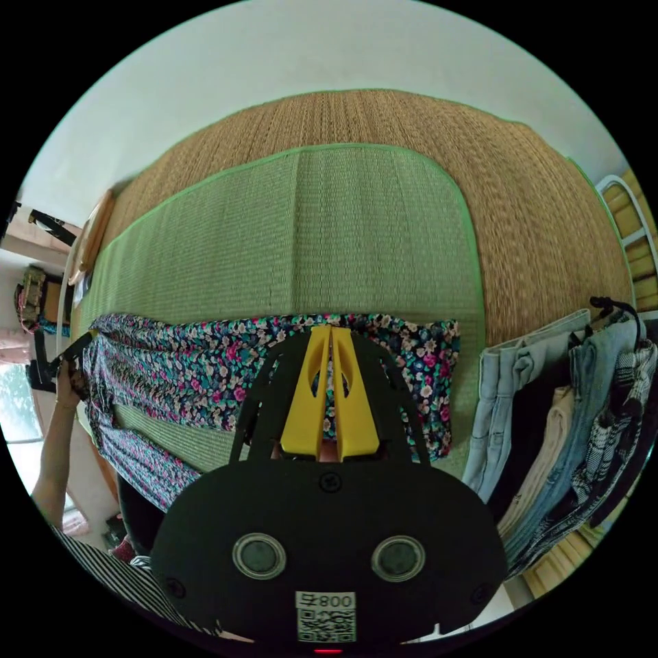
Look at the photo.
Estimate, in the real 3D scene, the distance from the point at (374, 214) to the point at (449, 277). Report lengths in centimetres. 9.6
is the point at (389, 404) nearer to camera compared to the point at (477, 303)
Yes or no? yes
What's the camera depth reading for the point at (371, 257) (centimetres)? 16.8
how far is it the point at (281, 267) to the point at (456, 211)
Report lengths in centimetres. 19.8
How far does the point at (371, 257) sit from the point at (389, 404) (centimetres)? 14.0
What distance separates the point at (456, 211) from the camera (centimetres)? 15.6
